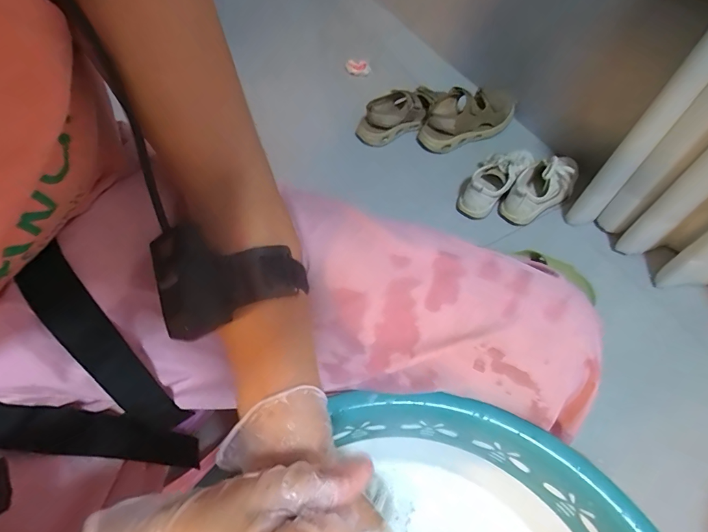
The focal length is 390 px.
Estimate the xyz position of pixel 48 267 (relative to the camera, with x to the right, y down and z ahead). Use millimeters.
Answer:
(-205, 1, 258)

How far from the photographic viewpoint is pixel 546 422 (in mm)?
266

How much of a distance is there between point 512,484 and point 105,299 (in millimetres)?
369

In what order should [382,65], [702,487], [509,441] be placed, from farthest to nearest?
[382,65] > [702,487] > [509,441]

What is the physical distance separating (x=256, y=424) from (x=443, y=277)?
0.495 ft

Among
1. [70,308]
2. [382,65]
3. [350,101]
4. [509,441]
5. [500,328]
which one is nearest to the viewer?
[500,328]

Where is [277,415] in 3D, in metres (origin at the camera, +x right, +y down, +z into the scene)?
(-0.045, 0.089, 0.230)

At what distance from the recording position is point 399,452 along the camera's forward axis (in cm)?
36.5

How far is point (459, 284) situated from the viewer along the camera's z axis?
0.26m

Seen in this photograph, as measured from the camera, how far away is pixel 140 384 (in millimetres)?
309

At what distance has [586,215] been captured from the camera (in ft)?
2.79

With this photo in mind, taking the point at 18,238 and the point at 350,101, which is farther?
the point at 350,101

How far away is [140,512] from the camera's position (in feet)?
0.63

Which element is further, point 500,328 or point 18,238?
point 500,328

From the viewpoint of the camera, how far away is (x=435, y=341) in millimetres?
252

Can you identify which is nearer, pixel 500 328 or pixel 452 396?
pixel 500 328

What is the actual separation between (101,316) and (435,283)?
23.8cm

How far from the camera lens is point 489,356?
0.795 ft

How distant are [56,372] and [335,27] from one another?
4.858ft

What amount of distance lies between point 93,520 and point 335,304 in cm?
17.7

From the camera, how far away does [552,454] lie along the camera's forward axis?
0.28 metres

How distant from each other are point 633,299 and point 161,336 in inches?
33.84

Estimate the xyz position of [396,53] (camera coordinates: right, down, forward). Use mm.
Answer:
(129, -641, 1168)
